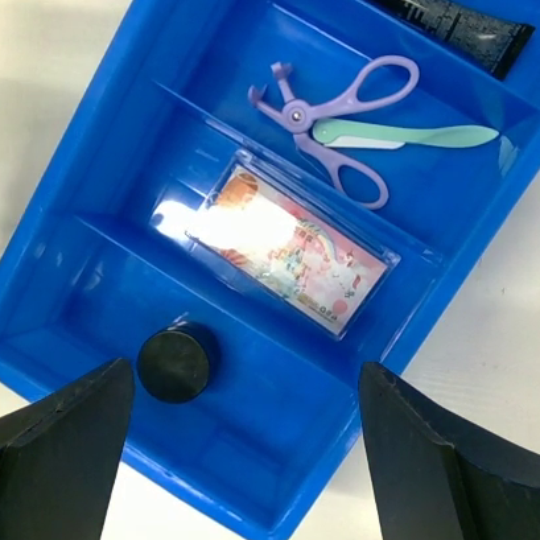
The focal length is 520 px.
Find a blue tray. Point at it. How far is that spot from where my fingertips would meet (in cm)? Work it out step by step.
Where the fingertips would meet: at (243, 371), depth ≈ 14.9 cm
Blue tray: at (89, 279), depth ≈ 33.6 cm
Forward = object depth − fingertip depth = 33.6 − 14.9 = 18.7 cm
Right of the fingertips ≈ -10.8 cm
Down from the fingertips ≈ -3.6 cm
Distance = √(forward² + right² + down²) = √(18.7² + (-10.8)² + (-3.6)²) = 21.9 cm
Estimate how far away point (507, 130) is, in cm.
28.2
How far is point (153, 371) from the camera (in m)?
0.304
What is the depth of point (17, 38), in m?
0.328
